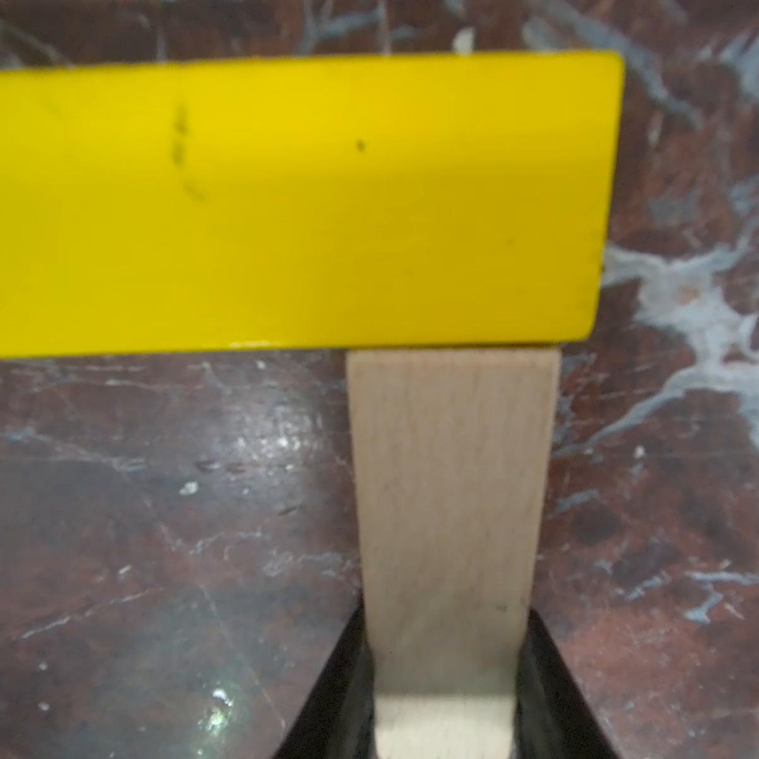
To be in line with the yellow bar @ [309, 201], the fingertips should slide 15 mm to the left.
